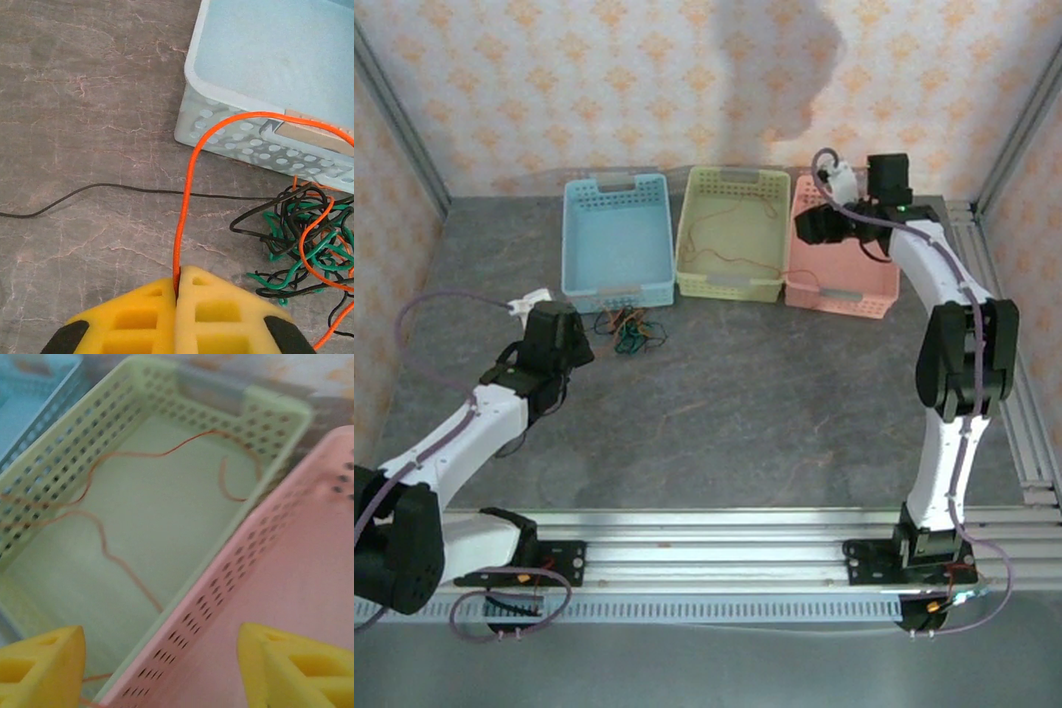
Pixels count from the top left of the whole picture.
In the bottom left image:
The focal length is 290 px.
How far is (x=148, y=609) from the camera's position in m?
0.26

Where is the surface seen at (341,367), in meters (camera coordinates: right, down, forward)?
(0.125, -0.125, 0.225)

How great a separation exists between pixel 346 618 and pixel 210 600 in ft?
0.37

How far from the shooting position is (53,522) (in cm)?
32.6

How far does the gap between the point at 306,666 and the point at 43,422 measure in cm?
32.6

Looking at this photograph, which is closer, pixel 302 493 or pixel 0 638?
pixel 0 638

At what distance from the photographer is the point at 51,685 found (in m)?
0.07

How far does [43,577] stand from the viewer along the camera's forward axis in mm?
297

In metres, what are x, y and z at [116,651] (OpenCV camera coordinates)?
(-0.054, 0.107, 0.254)

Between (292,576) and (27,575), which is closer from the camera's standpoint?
(292,576)

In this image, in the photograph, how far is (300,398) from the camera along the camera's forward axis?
26.3 centimetres

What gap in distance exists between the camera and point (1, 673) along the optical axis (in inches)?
2.72

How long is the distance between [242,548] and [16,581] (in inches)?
9.56

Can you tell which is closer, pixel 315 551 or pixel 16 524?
pixel 315 551

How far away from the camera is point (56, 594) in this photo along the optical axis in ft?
0.94

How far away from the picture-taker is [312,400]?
25.9 centimetres

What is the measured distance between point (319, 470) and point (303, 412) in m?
0.05
